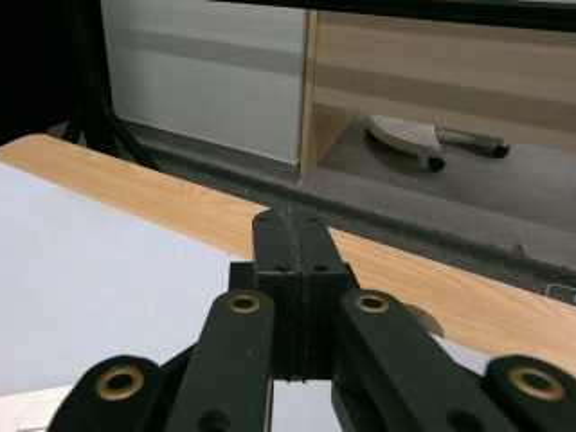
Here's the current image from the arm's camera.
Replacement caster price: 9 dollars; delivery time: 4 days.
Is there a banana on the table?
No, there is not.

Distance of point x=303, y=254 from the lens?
0.3 ft from the camera.

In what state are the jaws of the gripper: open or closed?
Closed

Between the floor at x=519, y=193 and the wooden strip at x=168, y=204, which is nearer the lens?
The wooden strip is nearer.

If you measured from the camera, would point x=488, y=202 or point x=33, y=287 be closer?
Point x=33, y=287, by the look of it.

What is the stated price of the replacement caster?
9 dollars

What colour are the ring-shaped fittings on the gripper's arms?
The ring-shaped fittings are brass-coloured.

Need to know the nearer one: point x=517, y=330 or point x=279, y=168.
Point x=517, y=330 is closer to the camera.

